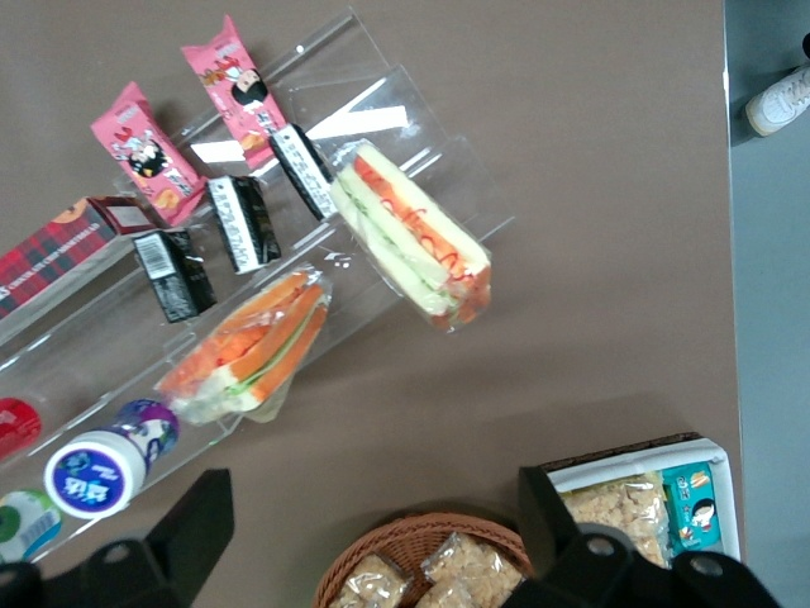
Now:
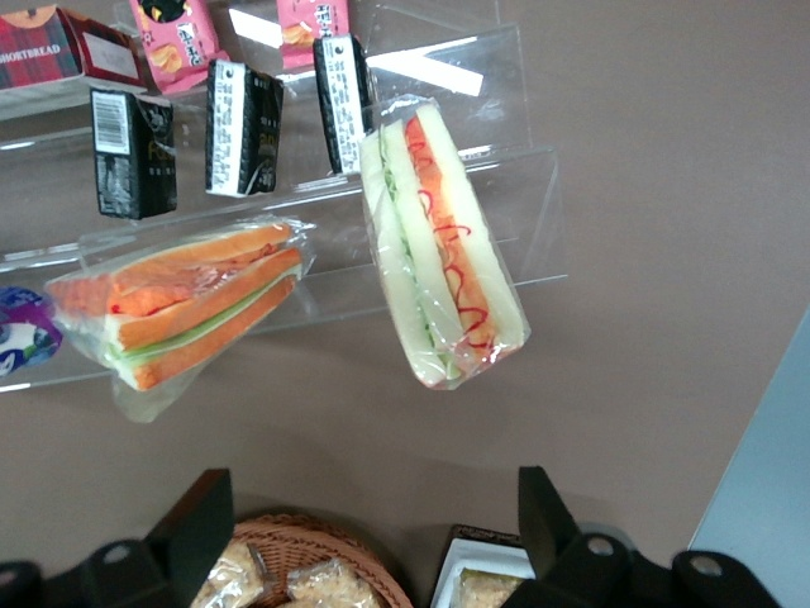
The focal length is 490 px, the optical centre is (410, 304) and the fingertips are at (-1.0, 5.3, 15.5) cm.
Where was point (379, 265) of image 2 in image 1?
[375, 258]
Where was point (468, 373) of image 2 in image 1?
[462, 296]
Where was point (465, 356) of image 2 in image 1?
[455, 287]
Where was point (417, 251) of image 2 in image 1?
[396, 238]
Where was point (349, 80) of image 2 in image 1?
[302, 153]
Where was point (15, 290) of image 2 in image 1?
[135, 402]
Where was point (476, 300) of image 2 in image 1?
[447, 249]
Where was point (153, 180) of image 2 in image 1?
[196, 284]
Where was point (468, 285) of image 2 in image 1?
[438, 242]
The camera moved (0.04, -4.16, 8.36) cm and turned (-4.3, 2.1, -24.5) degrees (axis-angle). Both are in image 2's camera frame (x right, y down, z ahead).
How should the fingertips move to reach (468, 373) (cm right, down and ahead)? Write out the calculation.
Match in image 1: (462, 296)
Lens distortion: small
Corrected for the turn = (462, 296) rotated by (4.3, -2.1, 24.5) degrees = (451, 279)
Shift in y = 279 - 373 = -94 px
Pixels from centre = 279 - 304 = -25 px
Depth = (focal length · move down - pixels from centre · move ahead) / shift = (490 · (-4.16) - (-25) · 8.36) / (-94) = (-2038.4 - (-209)) / (-94) = -1829.4 / (-94) = 19.5 cm
Right of the camera = (x - centre x) · depth / focal length = (468 - 410) · 19.5 / 490 = 2.3 cm
Down from the camera = (y - centre y) · depth / focal length = (373 - 304) · 19.5 / 490 = 2.7 cm
From the fingertips = (right, down, depth) - fingertips = (2.3, 2.7, 19.5) - (-1.0, 5.3, 15.5) = (3.3, -2.6, 4.0) cm
Between the fingers? no
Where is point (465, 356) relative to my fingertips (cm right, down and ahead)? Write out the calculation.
Match in image 1: (455, 287)
Lens distortion: small
Corrected for the turn = (455, 287) rotated by (4.3, -2.1, 24.5) degrees = (448, 268)
Shift in y = 268 - 356 = -88 px
Pixels from centre = 268 - 304 = -36 px
Depth = (focal length · move down - pixels from centre · move ahead) / shift = (490 · (-4.16) - (-36) · 8.36) / (-88) = (-2038.4 - (-300.96)) / (-88) = -1737.44 / (-88) = 19.7 cm
Right of the camera = (x - centre x) · depth / focal length = (465 - 410) · 19.7 / 490 = 2.2 cm
Down from the camera = (y - centre y) · depth / focal length = (356 - 304) · 19.7 / 490 = 2.1 cm
From the fingertips = (right, down, depth) - fingertips = (2.2, 2.1, 19.7) - (-1.0, 5.3, 15.5) = (3.2, -3.2, 4.2) cm
Between the fingers? no
